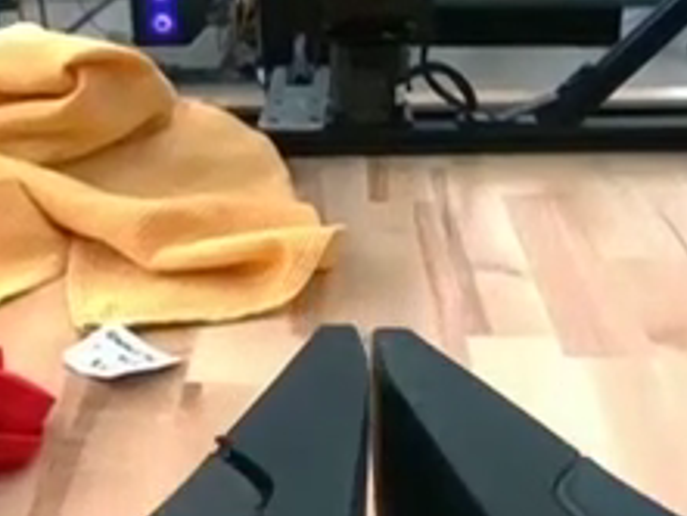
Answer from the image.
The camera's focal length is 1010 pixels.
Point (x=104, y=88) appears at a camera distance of 62 centimetres.
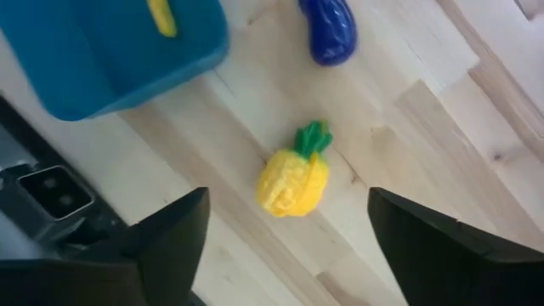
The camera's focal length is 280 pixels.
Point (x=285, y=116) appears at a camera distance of 23 centimetres.
